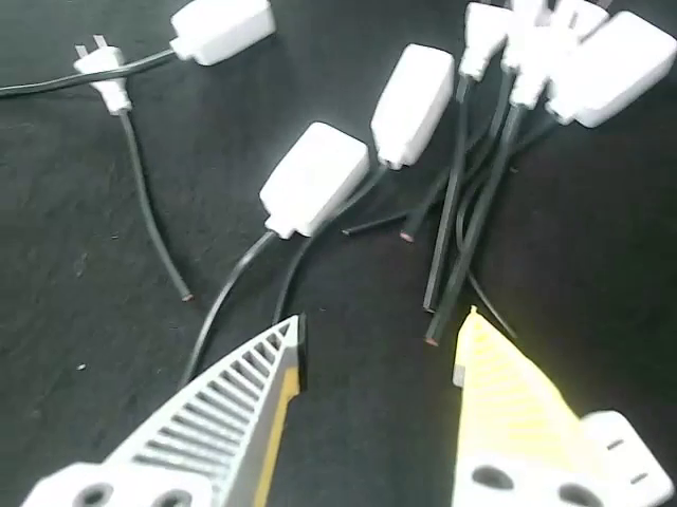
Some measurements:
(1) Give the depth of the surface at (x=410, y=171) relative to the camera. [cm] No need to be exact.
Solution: 22 cm
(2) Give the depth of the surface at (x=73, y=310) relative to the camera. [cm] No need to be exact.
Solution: 22 cm
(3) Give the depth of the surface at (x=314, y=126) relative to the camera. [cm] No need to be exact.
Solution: 21 cm
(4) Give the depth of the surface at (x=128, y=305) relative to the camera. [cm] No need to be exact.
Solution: 21 cm
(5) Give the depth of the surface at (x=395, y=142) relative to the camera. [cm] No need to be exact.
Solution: 21 cm
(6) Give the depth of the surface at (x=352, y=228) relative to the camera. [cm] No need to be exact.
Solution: 21 cm
